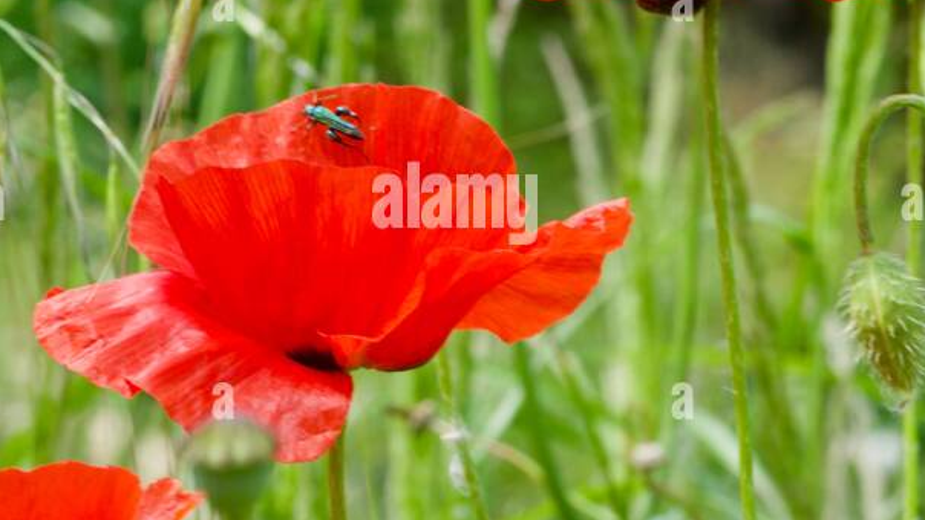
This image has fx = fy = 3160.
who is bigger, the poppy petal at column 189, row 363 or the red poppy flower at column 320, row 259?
The red poppy flower.
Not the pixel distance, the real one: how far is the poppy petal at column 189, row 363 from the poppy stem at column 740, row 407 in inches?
Approximately 3.0 inches.
